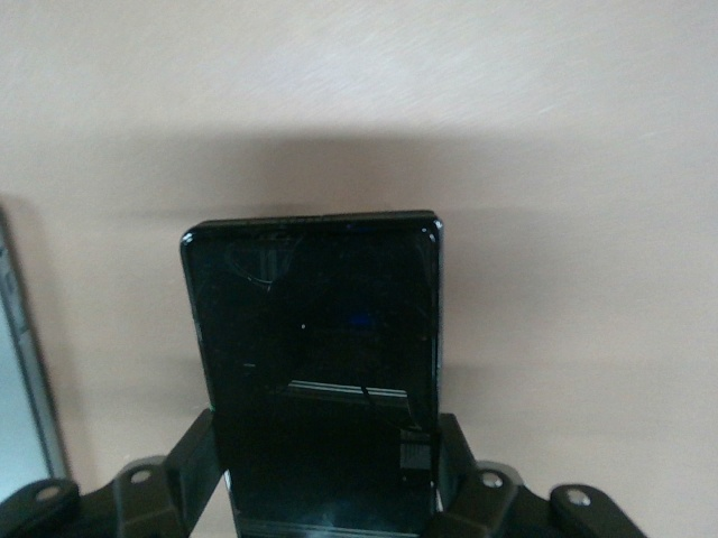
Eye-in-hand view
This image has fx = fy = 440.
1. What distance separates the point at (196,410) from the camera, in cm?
Roughly 18.2 cm
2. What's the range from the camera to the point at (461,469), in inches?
Roughly 4.6 in
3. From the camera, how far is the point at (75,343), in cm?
Roughly 17.4 cm
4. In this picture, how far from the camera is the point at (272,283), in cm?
Roughly 11.9 cm
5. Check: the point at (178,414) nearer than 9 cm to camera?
No
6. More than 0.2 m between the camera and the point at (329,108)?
No
